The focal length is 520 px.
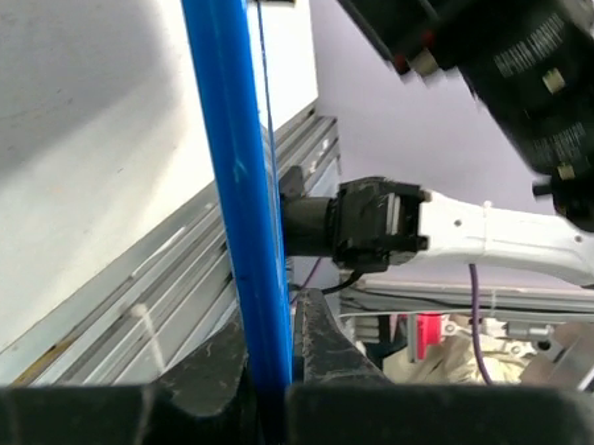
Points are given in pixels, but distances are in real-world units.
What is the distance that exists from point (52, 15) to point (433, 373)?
1.587 meters

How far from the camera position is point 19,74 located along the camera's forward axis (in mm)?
236

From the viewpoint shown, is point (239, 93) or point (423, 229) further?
point (423, 229)

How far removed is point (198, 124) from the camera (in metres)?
0.396

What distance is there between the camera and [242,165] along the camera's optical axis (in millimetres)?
63

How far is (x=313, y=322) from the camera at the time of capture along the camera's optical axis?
0.112 m

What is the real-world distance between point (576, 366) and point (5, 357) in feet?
2.754

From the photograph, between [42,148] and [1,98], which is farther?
[42,148]

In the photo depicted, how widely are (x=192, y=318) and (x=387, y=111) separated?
0.480 metres

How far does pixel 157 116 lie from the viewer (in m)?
0.342

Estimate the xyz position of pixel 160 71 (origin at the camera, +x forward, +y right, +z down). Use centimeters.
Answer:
(34.5, -8.9, -9.9)

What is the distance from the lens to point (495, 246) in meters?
0.472

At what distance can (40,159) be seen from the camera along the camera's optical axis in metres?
0.248

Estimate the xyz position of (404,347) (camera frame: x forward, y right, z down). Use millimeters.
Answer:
(1607, 339, 395)

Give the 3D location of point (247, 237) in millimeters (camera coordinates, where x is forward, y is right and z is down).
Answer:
(69, -6, 2)

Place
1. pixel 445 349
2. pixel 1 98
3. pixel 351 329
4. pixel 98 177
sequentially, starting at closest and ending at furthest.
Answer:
pixel 1 98, pixel 98 177, pixel 351 329, pixel 445 349

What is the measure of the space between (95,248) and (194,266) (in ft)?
0.385

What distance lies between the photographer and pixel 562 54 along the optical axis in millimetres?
215

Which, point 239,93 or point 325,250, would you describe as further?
point 325,250

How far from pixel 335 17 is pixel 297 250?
1.172 feet

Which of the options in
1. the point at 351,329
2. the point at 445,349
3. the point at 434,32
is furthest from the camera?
the point at 445,349

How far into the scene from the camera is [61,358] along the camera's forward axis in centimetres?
26.8

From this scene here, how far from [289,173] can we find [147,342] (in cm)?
30.9
